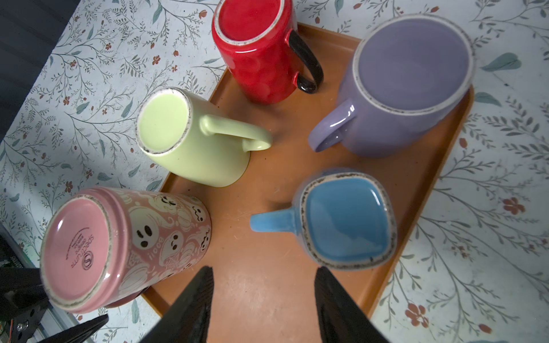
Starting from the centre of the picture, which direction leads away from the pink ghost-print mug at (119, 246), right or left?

right

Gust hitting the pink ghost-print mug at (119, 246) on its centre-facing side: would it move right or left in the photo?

left

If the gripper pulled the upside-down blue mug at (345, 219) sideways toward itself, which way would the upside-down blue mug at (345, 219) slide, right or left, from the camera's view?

left

